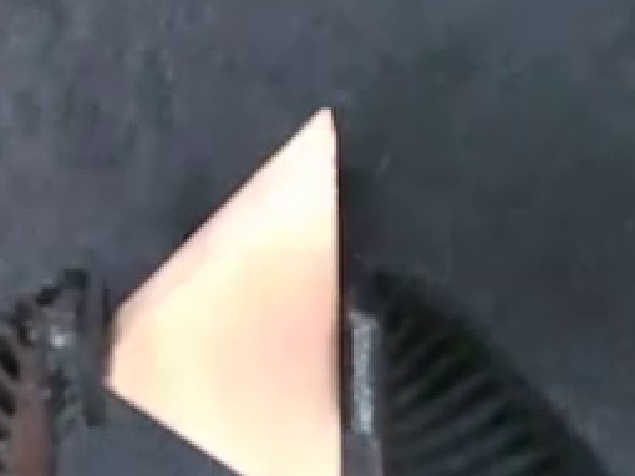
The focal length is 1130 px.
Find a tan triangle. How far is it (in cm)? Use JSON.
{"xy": [227, 350], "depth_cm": 12.6}
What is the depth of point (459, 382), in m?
0.110
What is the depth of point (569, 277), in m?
0.135
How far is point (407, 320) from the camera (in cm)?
11.9
